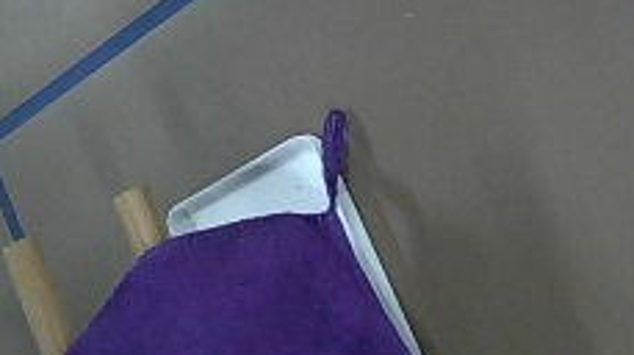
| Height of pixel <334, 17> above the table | 0 mm. |
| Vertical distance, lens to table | 467 mm. |
